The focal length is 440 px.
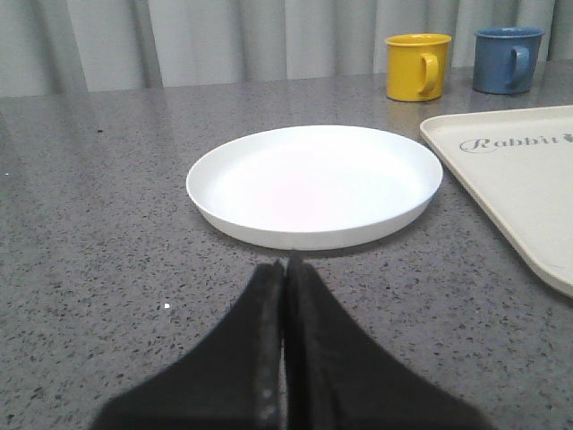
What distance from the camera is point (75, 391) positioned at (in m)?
0.18

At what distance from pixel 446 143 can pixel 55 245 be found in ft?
1.08

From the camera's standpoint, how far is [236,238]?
0.908 feet

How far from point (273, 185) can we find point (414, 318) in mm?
169

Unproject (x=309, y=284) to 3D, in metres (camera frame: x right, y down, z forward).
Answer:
(0.005, 0.020, 0.100)

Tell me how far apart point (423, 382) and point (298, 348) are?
26 millimetres

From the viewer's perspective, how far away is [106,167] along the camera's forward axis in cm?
41.5

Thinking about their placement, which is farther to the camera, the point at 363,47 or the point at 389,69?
the point at 363,47

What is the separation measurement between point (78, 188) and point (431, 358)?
1.024 ft

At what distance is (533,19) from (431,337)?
654 mm

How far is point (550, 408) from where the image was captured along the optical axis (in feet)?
0.54

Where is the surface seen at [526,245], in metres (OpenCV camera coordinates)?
(0.128, 0.027, 0.237)

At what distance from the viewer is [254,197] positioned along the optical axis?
331 millimetres

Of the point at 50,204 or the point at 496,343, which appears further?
the point at 50,204

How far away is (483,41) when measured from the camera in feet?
1.76

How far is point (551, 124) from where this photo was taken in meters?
0.43

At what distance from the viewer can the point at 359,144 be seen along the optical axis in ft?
1.29

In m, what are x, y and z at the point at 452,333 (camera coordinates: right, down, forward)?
(0.075, 0.063, 0.200)

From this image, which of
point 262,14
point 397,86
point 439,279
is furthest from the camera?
point 262,14

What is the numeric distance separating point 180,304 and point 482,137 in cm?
31.9

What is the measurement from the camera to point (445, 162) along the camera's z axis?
0.35 m

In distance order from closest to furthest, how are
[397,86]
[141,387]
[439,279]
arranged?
[141,387] < [439,279] < [397,86]
